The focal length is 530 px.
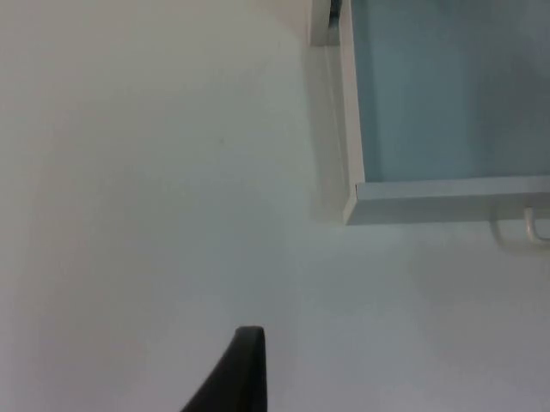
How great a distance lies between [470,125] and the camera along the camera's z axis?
0.431m

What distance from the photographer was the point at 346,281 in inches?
15.38

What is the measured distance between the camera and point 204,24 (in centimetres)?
48.4

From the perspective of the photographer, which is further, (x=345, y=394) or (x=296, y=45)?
(x=296, y=45)

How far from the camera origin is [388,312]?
15.01 inches

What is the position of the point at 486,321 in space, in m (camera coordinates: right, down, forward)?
(0.148, 0.075, 0.377)

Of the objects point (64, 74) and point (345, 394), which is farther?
point (64, 74)

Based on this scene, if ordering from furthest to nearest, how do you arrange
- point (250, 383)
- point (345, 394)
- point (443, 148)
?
point (443, 148), point (345, 394), point (250, 383)

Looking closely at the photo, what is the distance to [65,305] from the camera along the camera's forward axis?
0.388 m

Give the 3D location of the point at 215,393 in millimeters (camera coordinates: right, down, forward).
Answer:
(-10, 30, 88)

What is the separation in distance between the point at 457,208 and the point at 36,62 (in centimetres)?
37.7

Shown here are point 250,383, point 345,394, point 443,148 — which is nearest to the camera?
point 250,383

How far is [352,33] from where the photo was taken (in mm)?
438

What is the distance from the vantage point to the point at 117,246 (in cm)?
40.4

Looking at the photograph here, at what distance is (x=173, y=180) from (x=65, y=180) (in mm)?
86

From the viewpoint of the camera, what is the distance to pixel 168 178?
0.425 m

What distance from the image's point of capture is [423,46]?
17.37 inches

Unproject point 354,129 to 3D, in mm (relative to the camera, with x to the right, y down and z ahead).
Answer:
(62, -70, 429)

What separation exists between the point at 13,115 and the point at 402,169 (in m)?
0.328

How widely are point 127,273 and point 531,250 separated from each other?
0.991 ft

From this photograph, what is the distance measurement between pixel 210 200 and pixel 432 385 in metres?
0.211

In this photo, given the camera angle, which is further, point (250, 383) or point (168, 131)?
point (168, 131)

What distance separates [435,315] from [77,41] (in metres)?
0.384
